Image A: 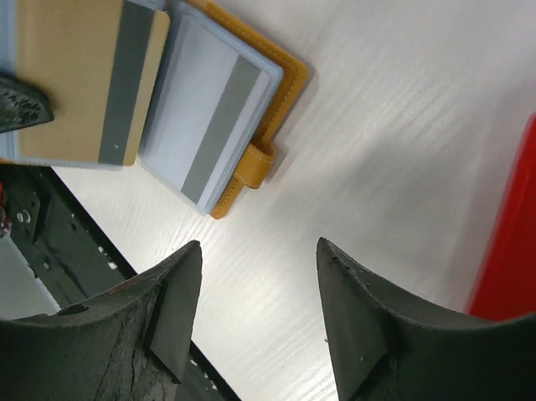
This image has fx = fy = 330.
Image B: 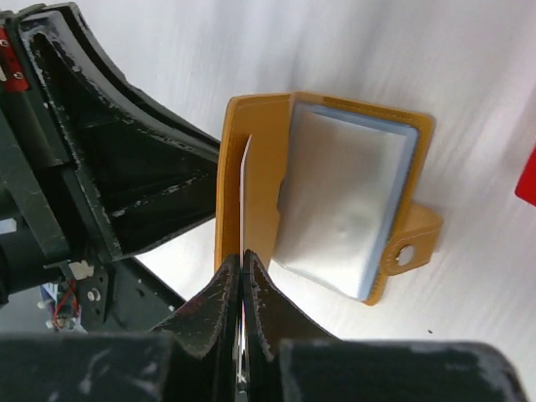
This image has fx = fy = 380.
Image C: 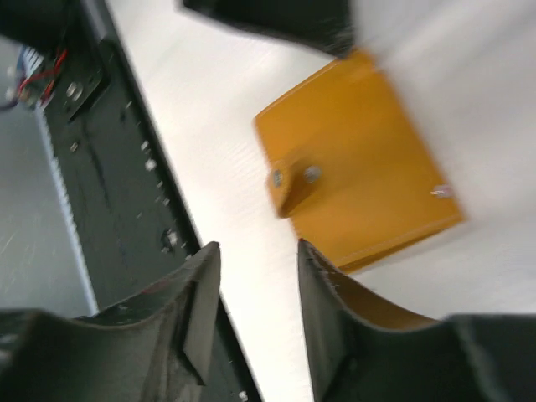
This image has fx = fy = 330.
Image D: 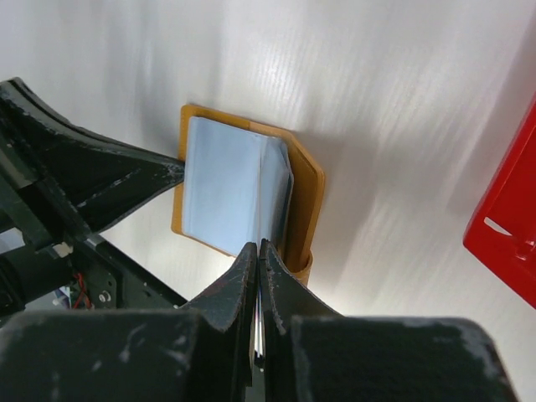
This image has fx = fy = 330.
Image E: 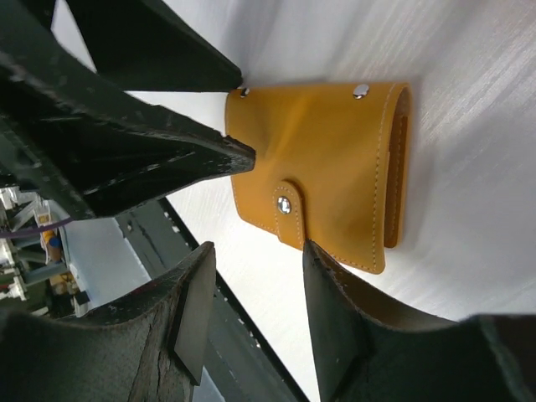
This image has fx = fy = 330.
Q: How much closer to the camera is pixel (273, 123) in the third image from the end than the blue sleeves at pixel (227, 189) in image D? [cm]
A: 3.4 cm
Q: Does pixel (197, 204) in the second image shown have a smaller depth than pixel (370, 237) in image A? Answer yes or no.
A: No
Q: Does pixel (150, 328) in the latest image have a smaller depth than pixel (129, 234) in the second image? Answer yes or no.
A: Yes
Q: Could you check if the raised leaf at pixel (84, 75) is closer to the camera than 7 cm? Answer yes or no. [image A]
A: No
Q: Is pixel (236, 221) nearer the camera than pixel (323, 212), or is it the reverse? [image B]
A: Pixel (236, 221)
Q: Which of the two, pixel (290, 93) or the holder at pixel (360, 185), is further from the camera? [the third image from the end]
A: Pixel (290, 93)
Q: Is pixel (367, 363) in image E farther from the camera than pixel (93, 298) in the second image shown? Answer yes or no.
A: No
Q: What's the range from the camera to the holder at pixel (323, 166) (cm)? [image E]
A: 15.0 cm
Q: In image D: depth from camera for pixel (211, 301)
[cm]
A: 8.2 cm
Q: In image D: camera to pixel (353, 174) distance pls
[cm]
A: 19.0 cm
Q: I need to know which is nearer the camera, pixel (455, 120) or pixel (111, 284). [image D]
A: Pixel (455, 120)
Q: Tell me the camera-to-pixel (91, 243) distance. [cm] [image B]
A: 15.9 cm
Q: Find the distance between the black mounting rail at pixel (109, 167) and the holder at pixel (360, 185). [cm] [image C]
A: 22.6 cm
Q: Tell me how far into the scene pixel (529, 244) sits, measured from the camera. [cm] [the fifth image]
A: 11.2 cm
